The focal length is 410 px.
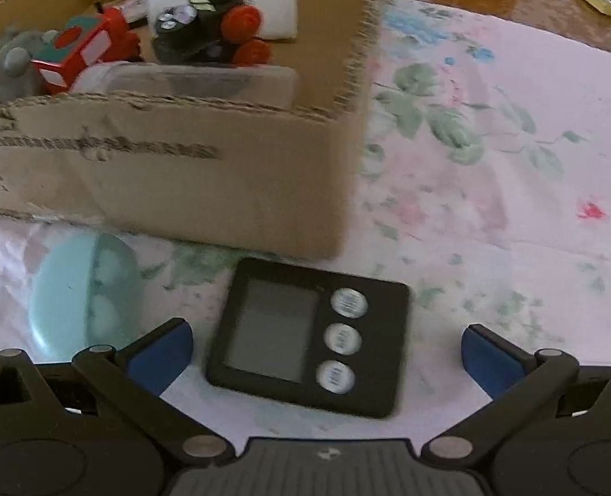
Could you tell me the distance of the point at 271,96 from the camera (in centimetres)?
12.9

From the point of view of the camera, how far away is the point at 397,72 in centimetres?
23.1

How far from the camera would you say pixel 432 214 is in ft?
0.590

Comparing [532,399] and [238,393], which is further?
[238,393]

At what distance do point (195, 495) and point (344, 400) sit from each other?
94 mm

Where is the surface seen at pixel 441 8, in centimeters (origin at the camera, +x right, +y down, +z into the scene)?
(10.5, -18.9, 27.7)

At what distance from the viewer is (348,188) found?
13.3cm

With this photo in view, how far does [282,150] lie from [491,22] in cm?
26.5

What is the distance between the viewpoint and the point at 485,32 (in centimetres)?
25.9

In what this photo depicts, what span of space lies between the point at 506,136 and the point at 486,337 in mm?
137

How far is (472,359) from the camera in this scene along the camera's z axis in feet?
0.412

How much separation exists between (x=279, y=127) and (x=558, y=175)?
166 millimetres

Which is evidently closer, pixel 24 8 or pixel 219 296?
pixel 219 296

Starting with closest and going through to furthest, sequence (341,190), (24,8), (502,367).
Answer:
(502,367)
(341,190)
(24,8)

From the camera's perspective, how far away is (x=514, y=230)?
17.4 cm

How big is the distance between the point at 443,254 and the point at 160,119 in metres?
0.123

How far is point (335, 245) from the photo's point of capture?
0.153 meters

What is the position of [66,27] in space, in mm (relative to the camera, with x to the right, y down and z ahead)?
(-122, -108, 163)

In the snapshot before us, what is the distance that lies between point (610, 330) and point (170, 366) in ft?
0.584

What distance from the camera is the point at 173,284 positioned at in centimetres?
16.6

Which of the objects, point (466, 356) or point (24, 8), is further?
point (24, 8)

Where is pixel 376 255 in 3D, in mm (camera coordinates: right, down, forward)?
(29, 3, 171)

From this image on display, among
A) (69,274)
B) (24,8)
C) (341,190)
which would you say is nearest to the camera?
(341,190)
